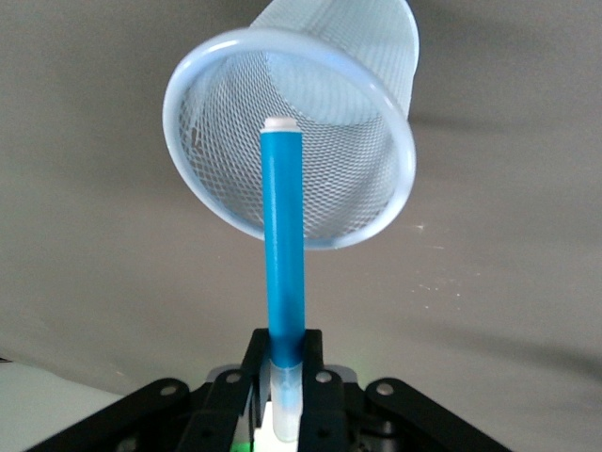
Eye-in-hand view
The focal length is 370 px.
<question>Estimate the extra distance from the camera to point [64, 330] compared with point [437, 104]. No need to be exact.</question>
<answer>roughly 423 mm</answer>
<question>Please tell me whether point [425, 320] or point [379, 427] is farther from the camera.</question>
<answer>point [425, 320]</answer>
<question>In this image, is point [406, 314] over 900 mm away from the camera? Answer yes or no.</question>
<answer>no</answer>
<question>How far back from the lens is point [319, 36]? No need to be exact.</question>
<answer>roughly 100 mm</answer>
<question>How far from point [553, 166] is point [379, 427]? No need to be exact.</question>
<answer>roughly 186 mm</answer>
<question>Point [553, 166] — depth? No need to be exact.</question>
<answer>roughly 209 mm</answer>
<question>What is the Euclidean distance between point [437, 104] and point [319, 36]? No need to be exact.</question>
<answer>roughly 123 mm</answer>
